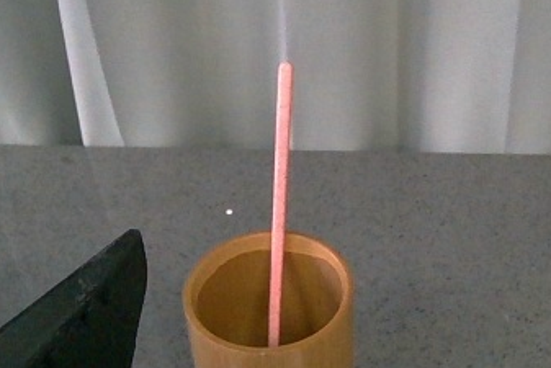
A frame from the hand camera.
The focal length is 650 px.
**Is the pink chopstick located on the left relative to the gripper in this image? Reply YES or NO.**
YES

**i need the depth for the pink chopstick
In mm, please. A rough figure will do. Tell me briefly.**
About 338 mm from the camera.

